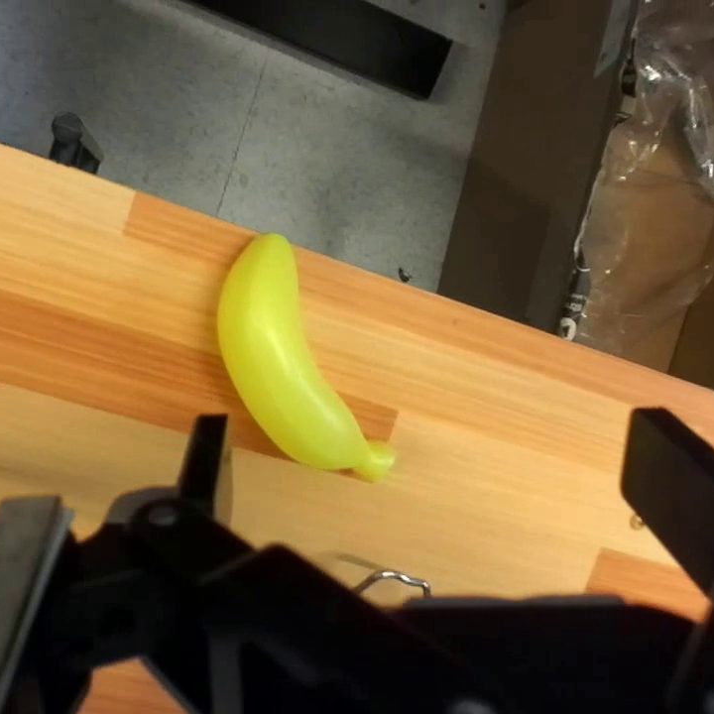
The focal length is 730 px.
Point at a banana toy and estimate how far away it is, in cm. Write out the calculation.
Position in the image: (300, 413)
Edge pixels: (236, 262), (339, 469)
Size in the image = sqrt((339 - 236)^2 + (469 - 262)^2) = 231 px
Physical size ≈ 8.0 cm
Depth = focal length * physical size / size in the image = 730 * 8.0 / 231 = 25.3 cm
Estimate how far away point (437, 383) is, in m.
0.278
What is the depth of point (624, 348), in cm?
92.9
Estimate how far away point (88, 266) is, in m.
0.246
